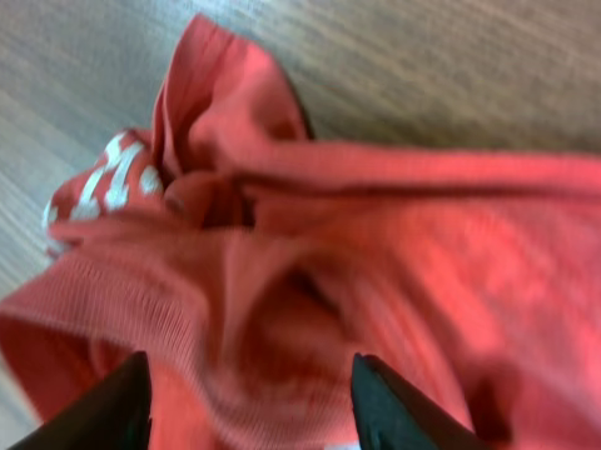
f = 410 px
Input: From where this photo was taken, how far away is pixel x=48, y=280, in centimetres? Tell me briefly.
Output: Measured from the camera, pixel x=48, y=280 is 12.1 cm away.
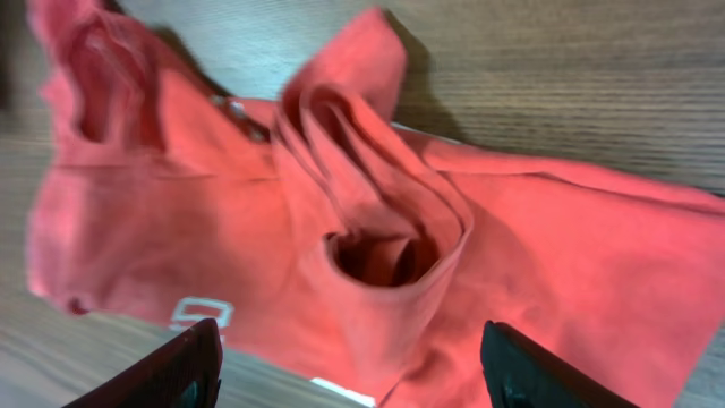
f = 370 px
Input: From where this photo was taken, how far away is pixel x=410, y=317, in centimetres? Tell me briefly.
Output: Measured from the camera, pixel x=410, y=317 is 16.4 cm away.
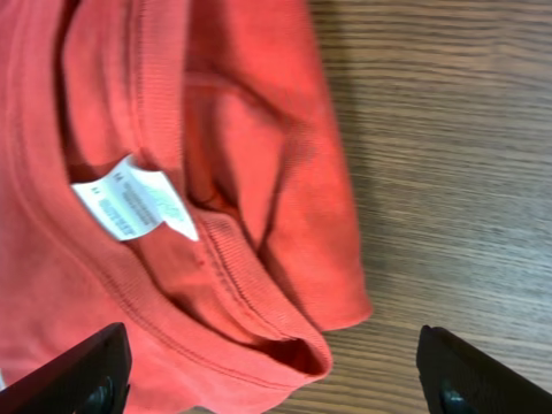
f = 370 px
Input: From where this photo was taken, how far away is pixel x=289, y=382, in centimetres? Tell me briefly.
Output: Measured from the camera, pixel x=289, y=382 is 16.8 cm away.
